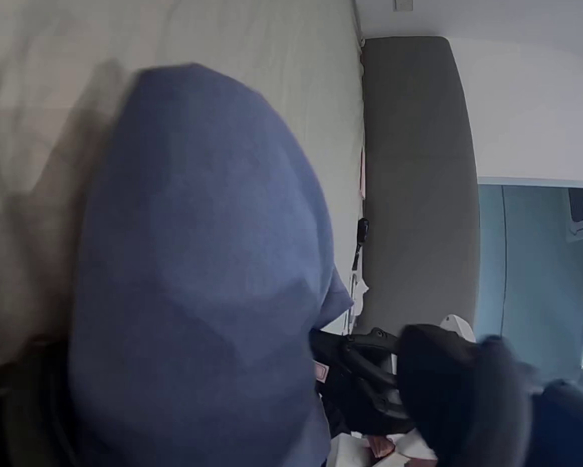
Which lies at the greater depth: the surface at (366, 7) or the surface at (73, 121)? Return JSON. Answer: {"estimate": "surface at (366, 7)"}
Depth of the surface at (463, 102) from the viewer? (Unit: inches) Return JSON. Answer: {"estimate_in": 43.1}
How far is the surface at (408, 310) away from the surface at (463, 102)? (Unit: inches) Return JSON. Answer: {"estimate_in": 38.2}
